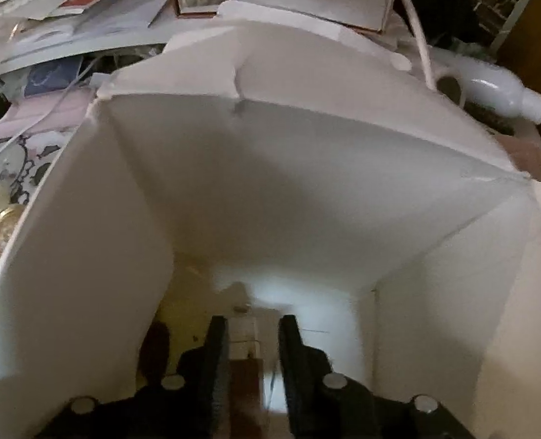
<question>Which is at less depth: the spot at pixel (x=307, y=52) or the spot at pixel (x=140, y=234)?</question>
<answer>the spot at pixel (x=307, y=52)</answer>
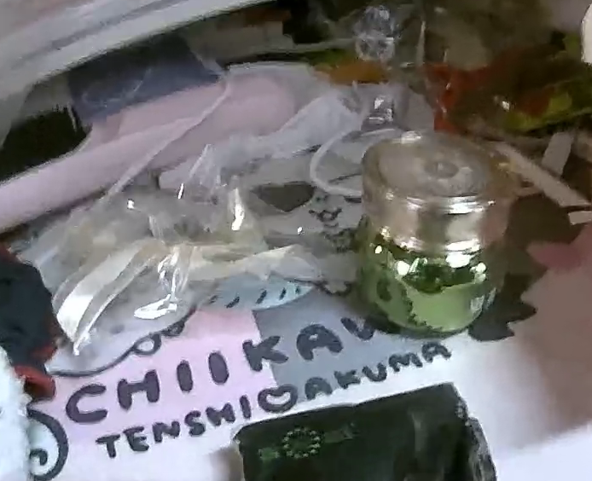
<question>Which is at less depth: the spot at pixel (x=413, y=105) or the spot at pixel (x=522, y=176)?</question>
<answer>the spot at pixel (x=522, y=176)</answer>
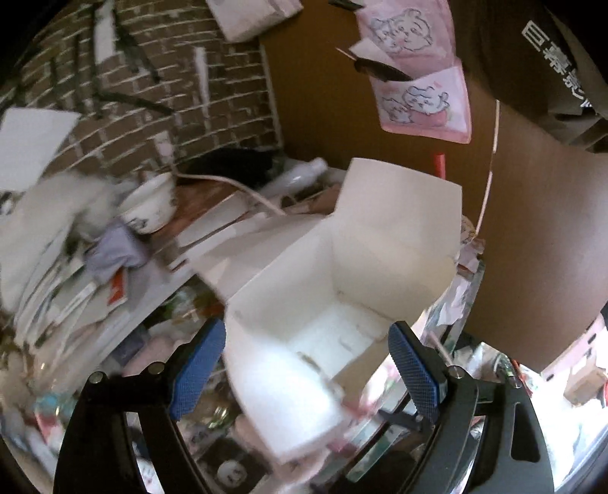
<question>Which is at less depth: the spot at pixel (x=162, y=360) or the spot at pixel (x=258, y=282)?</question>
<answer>the spot at pixel (x=258, y=282)</answer>
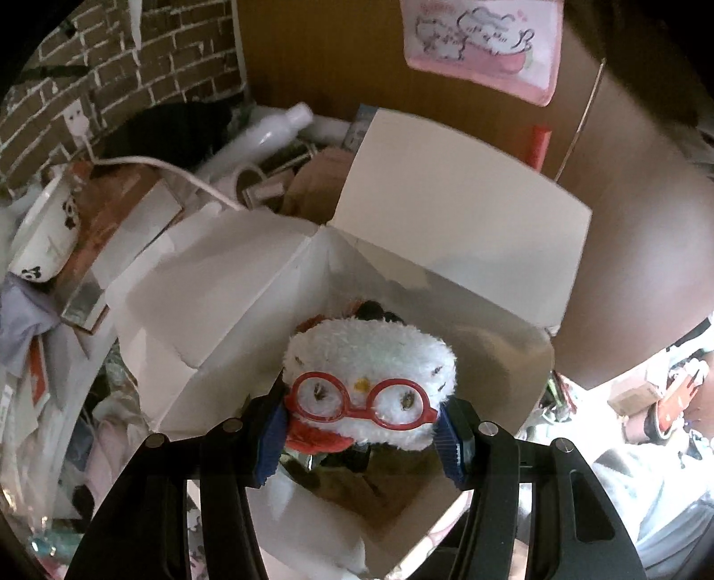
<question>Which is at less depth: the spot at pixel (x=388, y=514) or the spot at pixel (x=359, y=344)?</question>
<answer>the spot at pixel (x=359, y=344)</answer>
